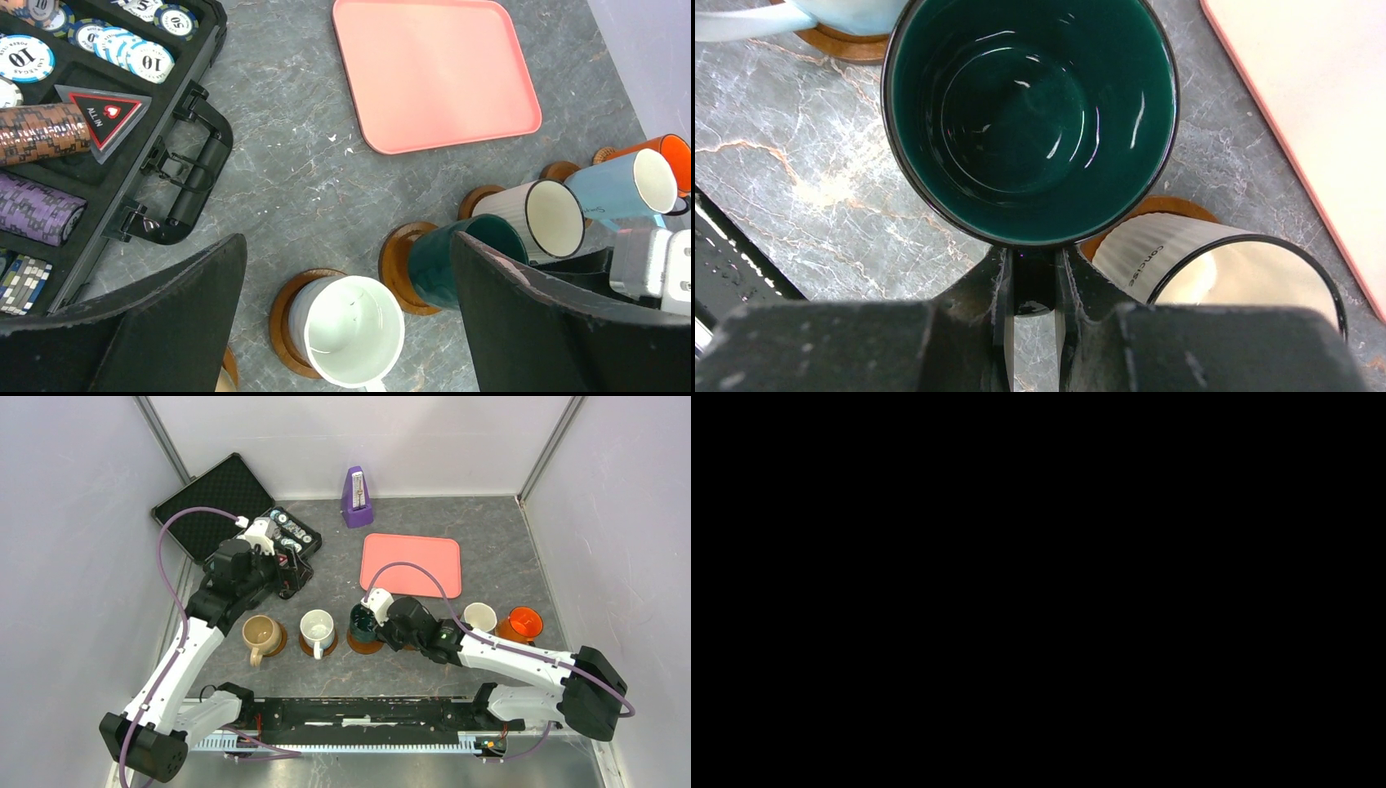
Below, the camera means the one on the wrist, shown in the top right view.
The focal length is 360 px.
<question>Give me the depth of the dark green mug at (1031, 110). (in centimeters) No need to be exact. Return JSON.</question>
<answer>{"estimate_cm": 16}</answer>
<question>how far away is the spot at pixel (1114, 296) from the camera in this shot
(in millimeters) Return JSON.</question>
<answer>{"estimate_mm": 80}</answer>
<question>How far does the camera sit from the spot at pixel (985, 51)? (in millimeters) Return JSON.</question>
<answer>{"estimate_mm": 142}</answer>
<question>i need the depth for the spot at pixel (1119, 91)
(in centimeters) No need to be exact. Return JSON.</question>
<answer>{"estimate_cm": 13}</answer>
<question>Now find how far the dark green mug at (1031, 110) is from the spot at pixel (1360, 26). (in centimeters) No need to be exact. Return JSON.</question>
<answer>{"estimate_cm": 25}</answer>
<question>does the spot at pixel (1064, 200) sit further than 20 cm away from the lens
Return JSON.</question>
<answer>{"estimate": false}</answer>
